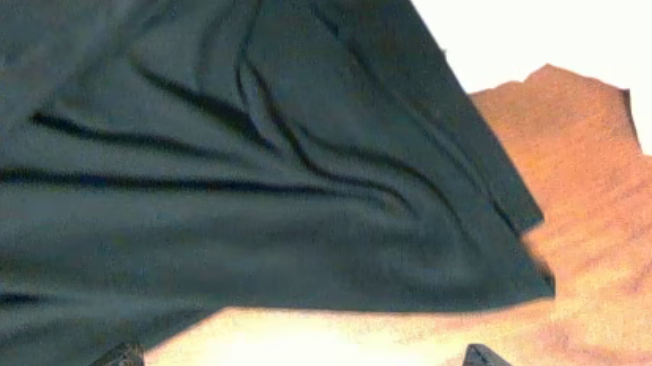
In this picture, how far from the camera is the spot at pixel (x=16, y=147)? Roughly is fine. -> I'd estimate 36 cm.
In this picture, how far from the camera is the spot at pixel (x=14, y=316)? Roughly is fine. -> I'd estimate 34 cm.
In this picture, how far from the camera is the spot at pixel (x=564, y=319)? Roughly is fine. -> I'd estimate 30 cm.
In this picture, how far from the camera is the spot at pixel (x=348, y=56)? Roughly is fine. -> I'd estimate 34 cm.
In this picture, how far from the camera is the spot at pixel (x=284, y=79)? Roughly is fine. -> I'd estimate 34 cm.
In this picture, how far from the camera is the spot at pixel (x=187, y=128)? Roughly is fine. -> I'd estimate 34 cm.
